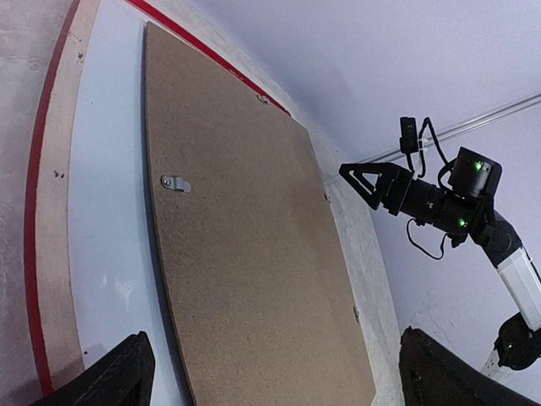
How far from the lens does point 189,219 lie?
181 mm

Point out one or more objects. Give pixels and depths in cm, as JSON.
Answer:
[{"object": "brown backing board", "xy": [244, 254], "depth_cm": 21.4}]

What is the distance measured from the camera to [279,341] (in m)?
0.209

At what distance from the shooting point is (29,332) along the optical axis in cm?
8.9

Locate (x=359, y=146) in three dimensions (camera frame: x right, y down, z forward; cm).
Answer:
(25.6, -16.4, 83.5)

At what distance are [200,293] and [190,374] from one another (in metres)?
0.047

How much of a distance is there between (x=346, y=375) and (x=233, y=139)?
0.268 meters

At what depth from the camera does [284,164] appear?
1.083ft

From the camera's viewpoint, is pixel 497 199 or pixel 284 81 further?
pixel 497 199

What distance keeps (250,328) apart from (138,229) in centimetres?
9.6

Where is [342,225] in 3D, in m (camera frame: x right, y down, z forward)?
(0.134, 0.042, 0.545)

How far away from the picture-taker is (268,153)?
1.005 feet

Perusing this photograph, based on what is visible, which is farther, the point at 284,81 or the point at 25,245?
the point at 284,81

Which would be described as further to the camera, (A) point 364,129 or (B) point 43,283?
(A) point 364,129

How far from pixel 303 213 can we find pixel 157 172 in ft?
0.629

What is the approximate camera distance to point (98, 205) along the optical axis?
137mm

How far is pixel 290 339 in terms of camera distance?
22.2 centimetres

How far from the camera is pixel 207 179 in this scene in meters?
0.208
